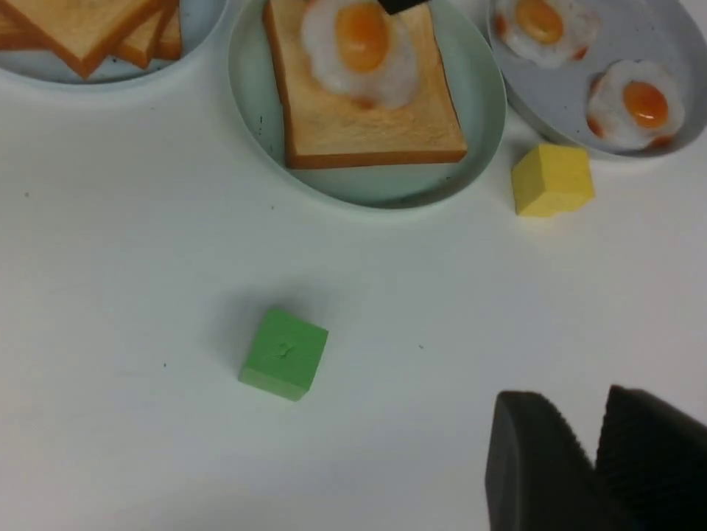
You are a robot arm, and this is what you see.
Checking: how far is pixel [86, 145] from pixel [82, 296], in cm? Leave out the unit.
9.1
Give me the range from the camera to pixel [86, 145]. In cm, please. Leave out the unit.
37.8
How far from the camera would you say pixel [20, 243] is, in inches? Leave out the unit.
13.7
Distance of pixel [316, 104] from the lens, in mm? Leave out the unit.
410
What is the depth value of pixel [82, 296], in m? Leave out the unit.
0.348
